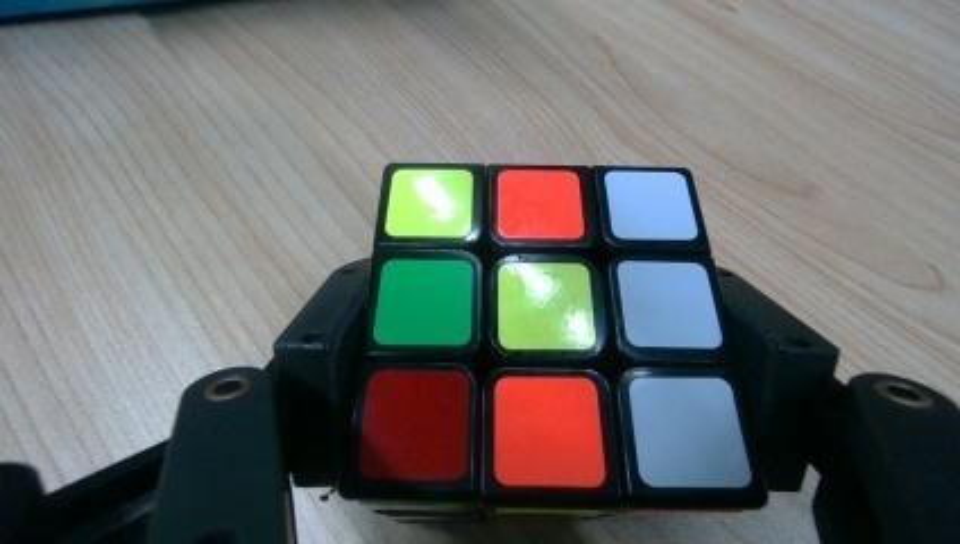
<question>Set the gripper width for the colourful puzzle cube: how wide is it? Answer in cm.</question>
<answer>4.7 cm</answer>
